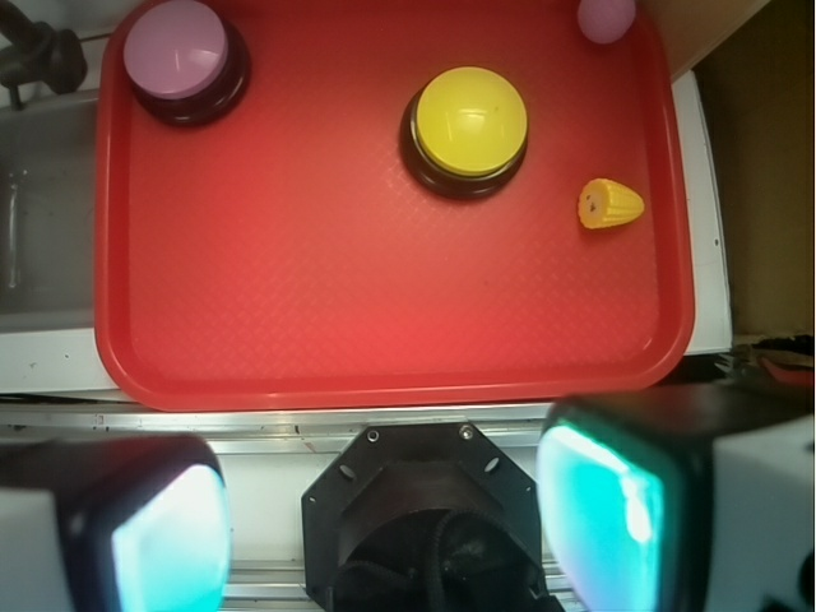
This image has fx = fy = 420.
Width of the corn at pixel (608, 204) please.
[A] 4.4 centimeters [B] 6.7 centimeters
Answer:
[A]
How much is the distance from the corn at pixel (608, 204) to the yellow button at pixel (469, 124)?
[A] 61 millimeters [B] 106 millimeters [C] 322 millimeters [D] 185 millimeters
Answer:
[B]
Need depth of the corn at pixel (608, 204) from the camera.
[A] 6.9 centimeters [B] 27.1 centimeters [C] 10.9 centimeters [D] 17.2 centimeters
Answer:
[B]
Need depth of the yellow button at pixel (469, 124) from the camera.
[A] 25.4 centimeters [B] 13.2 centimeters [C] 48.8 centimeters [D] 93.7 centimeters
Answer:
[A]
